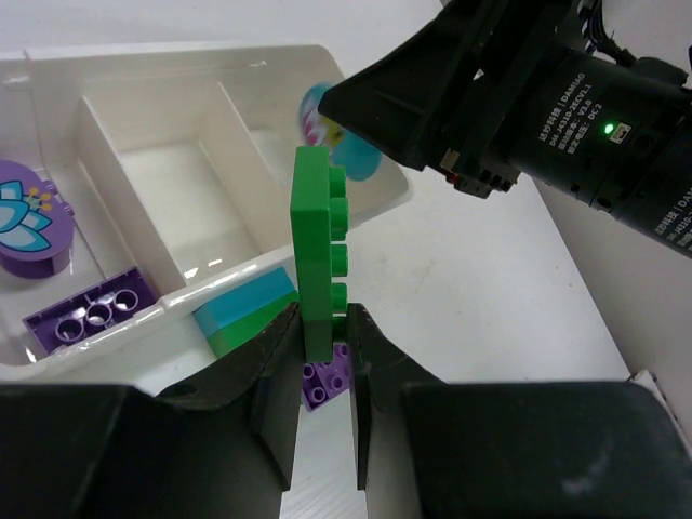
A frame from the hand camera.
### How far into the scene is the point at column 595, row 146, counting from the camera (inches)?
6.6

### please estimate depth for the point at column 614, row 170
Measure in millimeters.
167

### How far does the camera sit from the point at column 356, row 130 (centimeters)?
21.7

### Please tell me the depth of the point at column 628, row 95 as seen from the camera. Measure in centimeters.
16.4

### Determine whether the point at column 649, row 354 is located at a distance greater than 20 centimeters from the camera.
Yes.

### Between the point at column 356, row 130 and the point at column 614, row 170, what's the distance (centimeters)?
11.8

